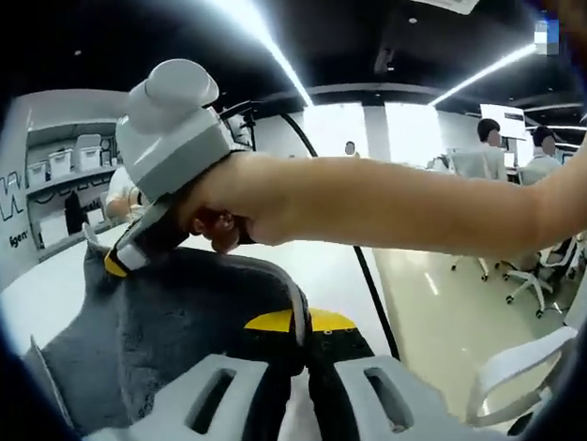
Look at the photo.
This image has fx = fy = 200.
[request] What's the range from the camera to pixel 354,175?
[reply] I'd say 10.1 cm.
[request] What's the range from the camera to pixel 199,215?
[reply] I'd say 11.6 cm.
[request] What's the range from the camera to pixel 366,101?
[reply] I'd say 450.9 cm.
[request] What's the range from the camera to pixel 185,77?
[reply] I'd say 7.9 cm.
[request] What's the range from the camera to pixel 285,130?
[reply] I'd say 503.2 cm.
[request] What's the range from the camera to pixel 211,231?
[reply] I'd say 12.8 cm.
